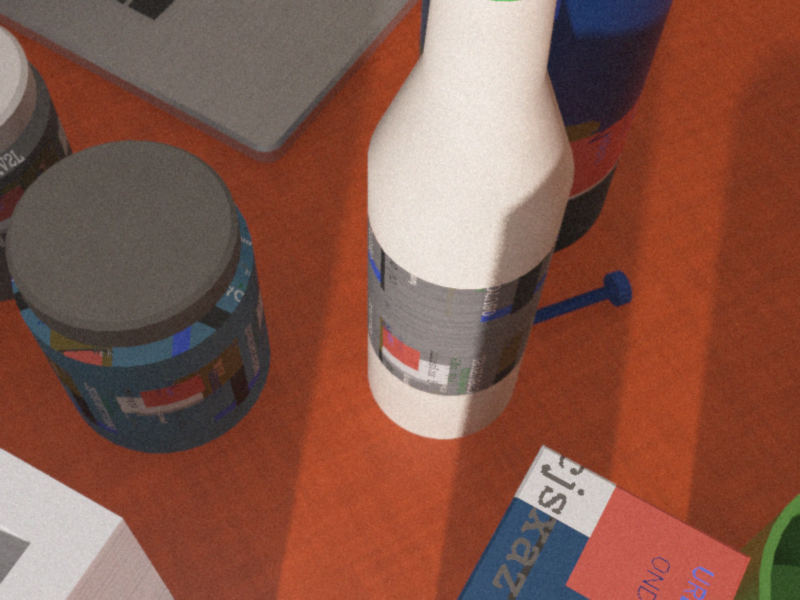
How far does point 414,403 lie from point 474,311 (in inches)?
2.99

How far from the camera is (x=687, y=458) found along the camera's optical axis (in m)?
0.41

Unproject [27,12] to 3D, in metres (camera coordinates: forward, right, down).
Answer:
(0.498, -0.178, -0.137)

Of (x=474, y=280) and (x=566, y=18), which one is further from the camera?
(x=566, y=18)

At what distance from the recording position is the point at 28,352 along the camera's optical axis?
0.42 m

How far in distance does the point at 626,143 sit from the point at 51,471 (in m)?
0.29

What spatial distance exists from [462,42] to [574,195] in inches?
7.17

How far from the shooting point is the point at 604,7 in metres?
0.33

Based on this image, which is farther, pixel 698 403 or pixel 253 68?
pixel 253 68

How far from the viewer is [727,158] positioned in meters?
0.48

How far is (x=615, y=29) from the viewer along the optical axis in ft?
1.10

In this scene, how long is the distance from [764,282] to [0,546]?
0.35 metres

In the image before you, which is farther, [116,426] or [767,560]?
[116,426]

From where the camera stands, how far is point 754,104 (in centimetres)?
49.7

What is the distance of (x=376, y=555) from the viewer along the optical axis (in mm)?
384

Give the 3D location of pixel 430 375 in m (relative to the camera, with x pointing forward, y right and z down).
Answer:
(0.361, 0.011, 0.026)

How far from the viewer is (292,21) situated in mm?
500

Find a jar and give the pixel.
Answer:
(142, 293)
